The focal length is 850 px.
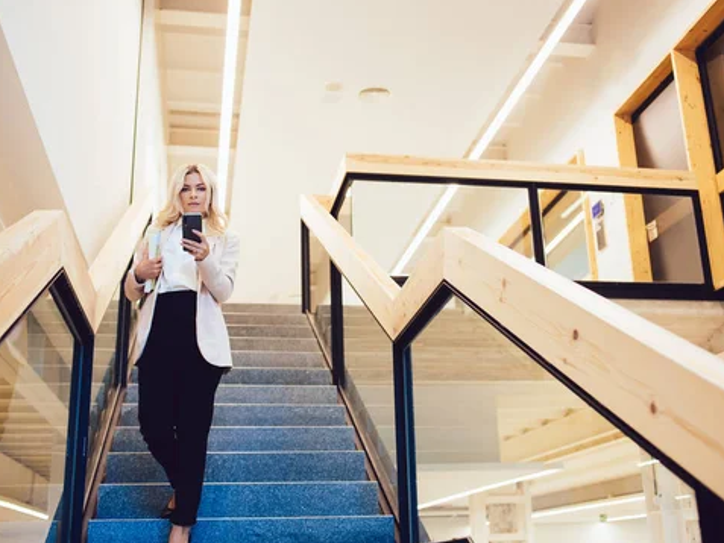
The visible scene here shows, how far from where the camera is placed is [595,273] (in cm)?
618

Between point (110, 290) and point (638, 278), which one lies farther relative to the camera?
point (638, 278)

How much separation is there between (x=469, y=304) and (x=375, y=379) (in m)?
1.33

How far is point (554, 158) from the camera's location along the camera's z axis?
901 cm

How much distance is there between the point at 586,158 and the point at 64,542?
21.9 ft

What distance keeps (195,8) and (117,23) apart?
296cm

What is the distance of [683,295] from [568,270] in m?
0.79

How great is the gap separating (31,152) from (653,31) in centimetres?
540

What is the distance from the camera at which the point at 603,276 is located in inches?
250

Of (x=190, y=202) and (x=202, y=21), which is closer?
(x=190, y=202)

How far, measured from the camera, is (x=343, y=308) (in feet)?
15.0

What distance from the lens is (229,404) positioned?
14.1 ft

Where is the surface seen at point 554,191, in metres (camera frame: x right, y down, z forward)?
(1.34, -0.55, 5.90)

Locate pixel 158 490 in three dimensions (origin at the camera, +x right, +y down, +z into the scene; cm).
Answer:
(-77, 83, 328)

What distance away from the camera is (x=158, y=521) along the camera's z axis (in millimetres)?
3008

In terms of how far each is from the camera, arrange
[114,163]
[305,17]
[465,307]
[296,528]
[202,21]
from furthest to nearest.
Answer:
[202,21]
[305,17]
[114,163]
[296,528]
[465,307]

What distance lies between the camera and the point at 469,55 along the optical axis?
7298 mm

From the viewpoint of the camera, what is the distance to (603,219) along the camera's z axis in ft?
21.5

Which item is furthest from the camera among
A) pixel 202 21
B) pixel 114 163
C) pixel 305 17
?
pixel 202 21

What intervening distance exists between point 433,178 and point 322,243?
0.96 metres

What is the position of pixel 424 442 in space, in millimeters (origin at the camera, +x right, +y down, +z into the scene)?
(212, 580, 2905)

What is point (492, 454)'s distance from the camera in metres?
2.43

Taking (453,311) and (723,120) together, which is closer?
(453,311)
